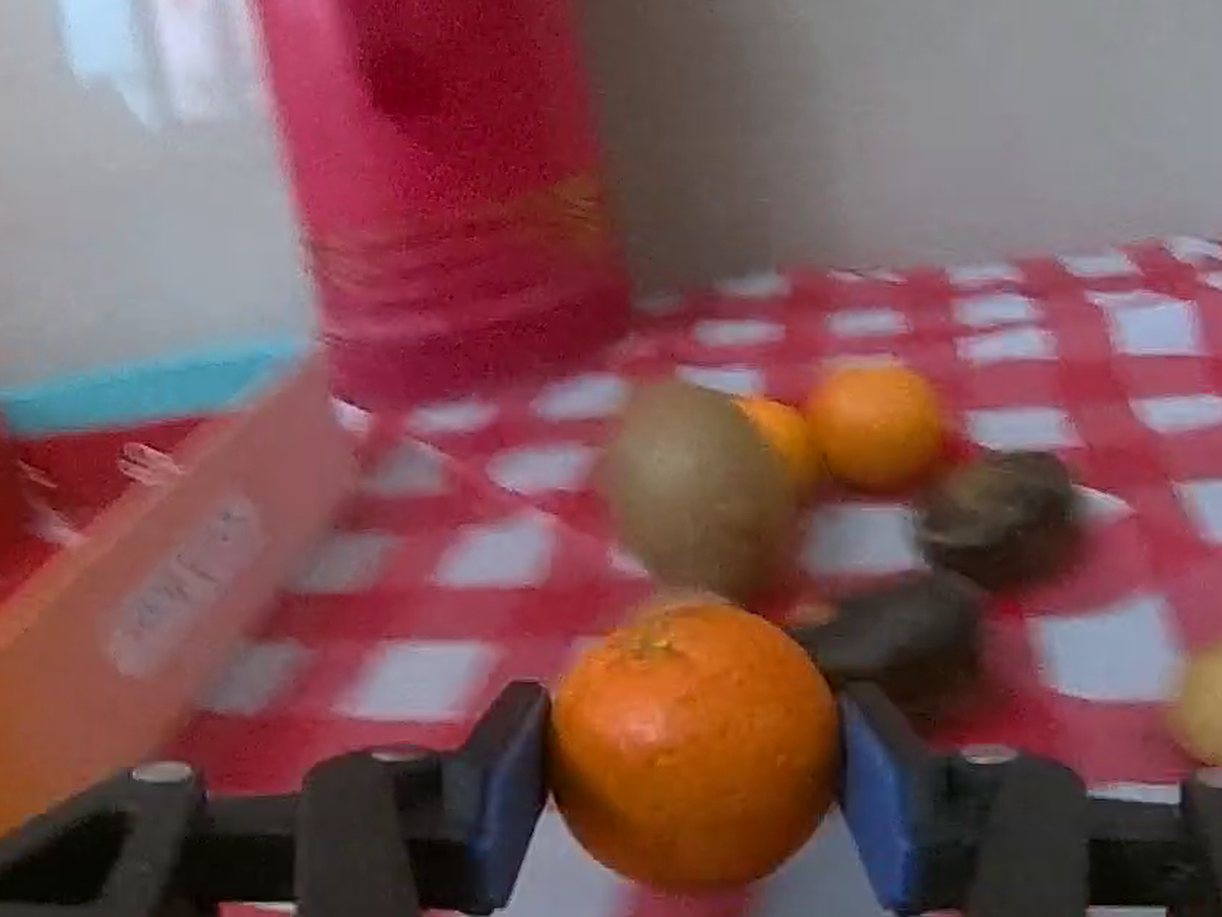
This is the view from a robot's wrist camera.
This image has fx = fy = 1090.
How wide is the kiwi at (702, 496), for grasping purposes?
5.1 cm
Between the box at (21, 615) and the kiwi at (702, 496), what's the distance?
15.9 cm
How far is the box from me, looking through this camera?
20.2 cm
